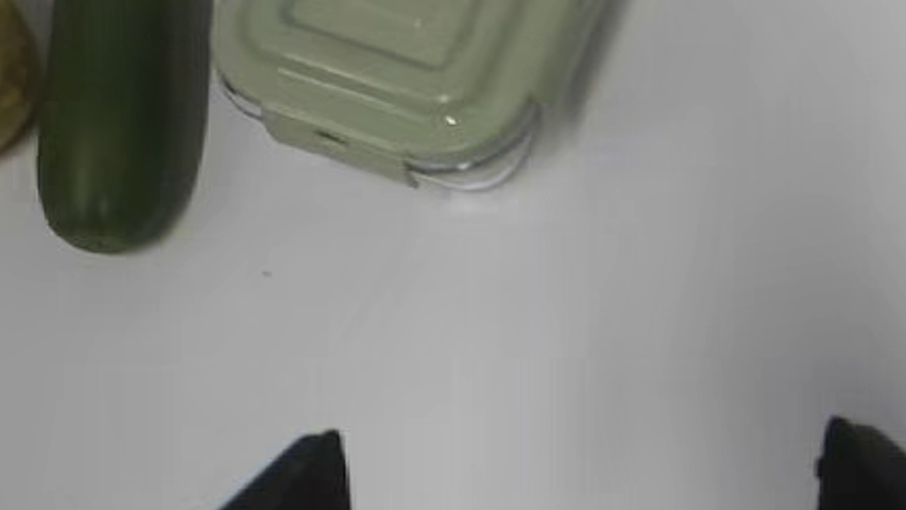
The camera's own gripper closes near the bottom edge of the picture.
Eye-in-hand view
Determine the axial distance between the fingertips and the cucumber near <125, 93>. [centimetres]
~23.7 cm.

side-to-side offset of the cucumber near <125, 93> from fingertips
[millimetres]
143 mm left.

